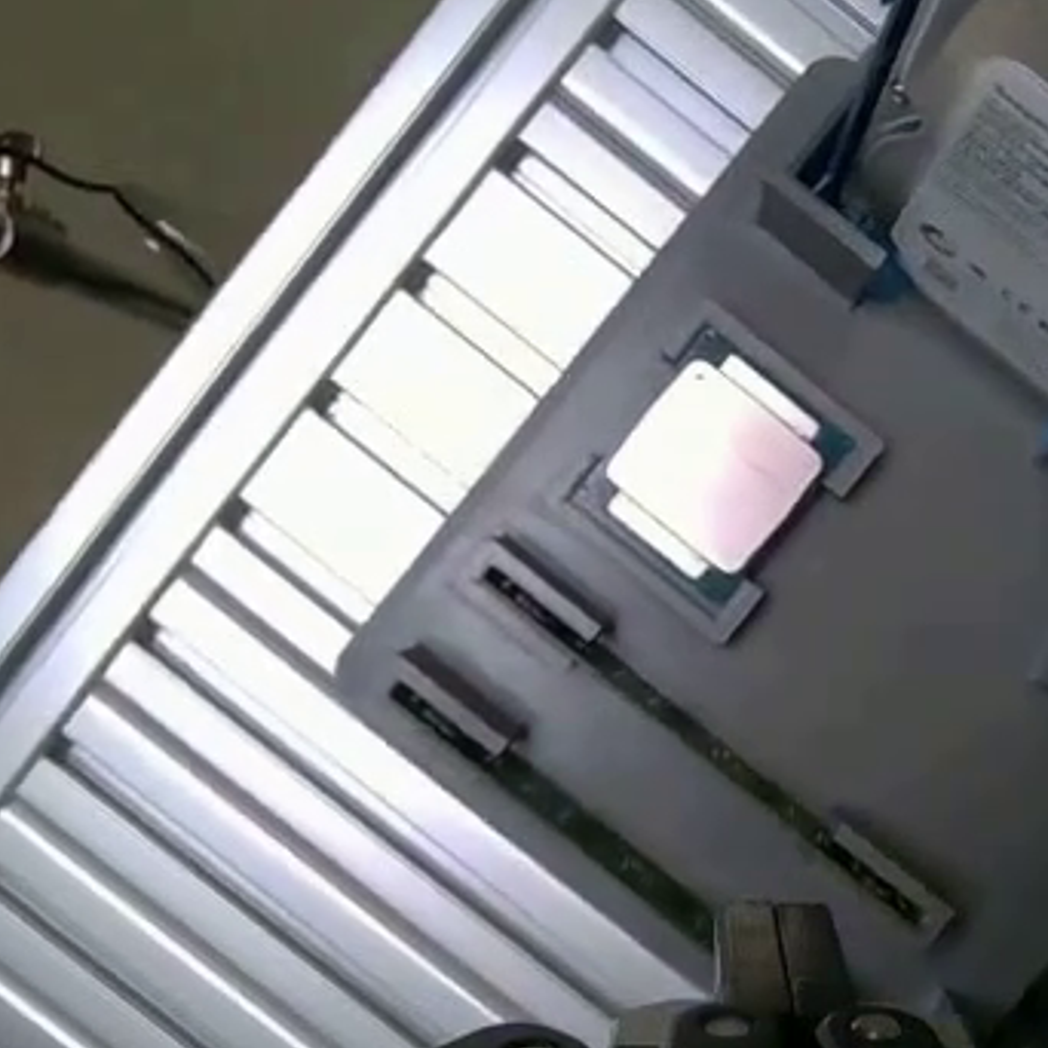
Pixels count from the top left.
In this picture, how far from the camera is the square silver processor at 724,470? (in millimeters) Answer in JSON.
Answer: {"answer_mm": 295}
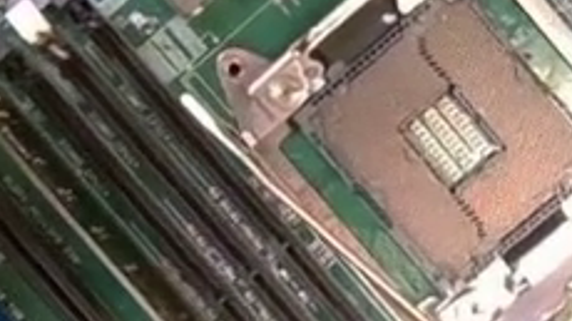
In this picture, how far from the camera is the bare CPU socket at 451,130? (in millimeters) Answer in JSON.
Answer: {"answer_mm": 237}
